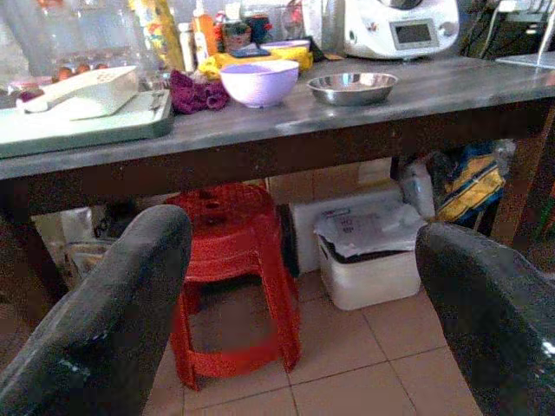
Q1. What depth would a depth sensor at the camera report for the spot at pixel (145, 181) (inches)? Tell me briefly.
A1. Approximately 20.5 in.

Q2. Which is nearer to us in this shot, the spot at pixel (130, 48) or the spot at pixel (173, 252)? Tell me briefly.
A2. Closer: the spot at pixel (173, 252)

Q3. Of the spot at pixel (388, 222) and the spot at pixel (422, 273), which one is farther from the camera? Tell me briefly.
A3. The spot at pixel (388, 222) is farther.

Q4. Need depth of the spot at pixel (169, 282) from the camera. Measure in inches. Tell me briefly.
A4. Depth: 3.3 in.

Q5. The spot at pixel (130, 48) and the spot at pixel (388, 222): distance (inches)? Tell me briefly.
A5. Best guess: 35.5 in.

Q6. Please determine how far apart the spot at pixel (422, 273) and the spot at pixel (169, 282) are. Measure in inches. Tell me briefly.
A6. 2.7 in or so.

